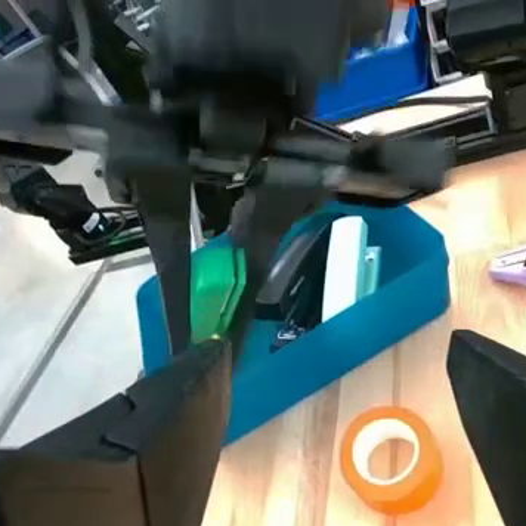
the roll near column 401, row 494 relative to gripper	Right by 0.053 metres, down by 0.165 metres, forward by 0.119 metres.
